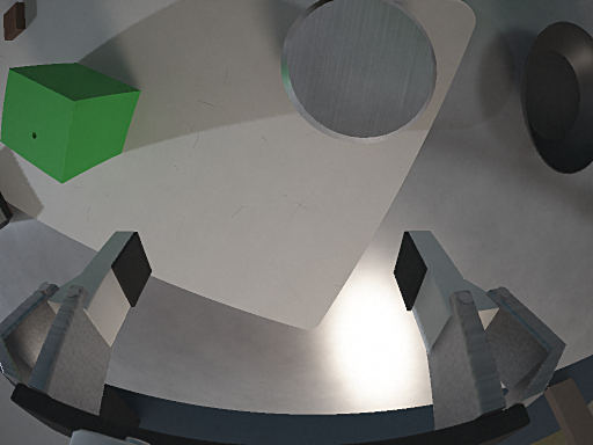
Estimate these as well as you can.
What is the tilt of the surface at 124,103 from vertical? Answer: 0 deg
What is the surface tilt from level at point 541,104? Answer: 0 deg
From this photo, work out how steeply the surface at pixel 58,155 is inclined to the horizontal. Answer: 2 deg
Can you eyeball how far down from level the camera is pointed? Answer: 63 deg
